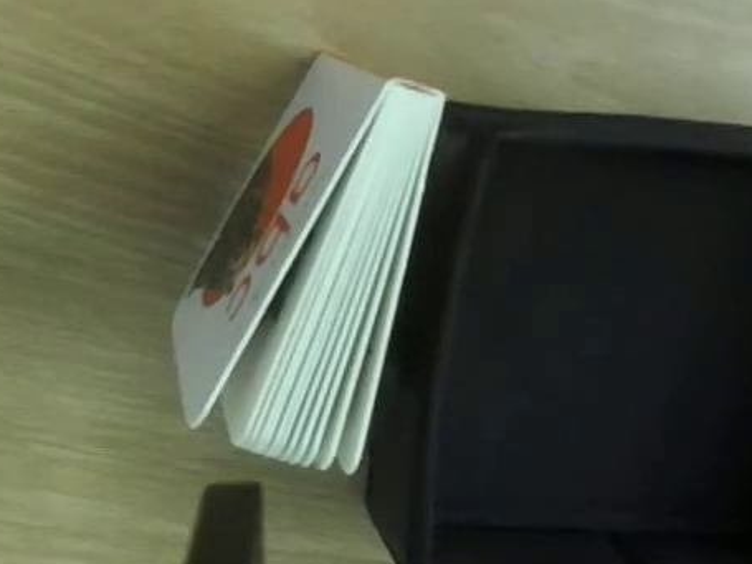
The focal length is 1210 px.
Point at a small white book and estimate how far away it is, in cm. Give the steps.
Location: (288, 300)
Endpoints: (252, 452), (343, 61)
Span in pixels = √((343 − 252)² + (452 − 61)²) = 401 px
Real span ≈ 10.0 cm
Depth = focal length × real span / span in pixels = 1210 × 10.0 / 401 = 30.2 cm
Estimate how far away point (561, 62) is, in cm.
36.1
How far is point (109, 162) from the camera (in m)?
0.346
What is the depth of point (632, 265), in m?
0.380
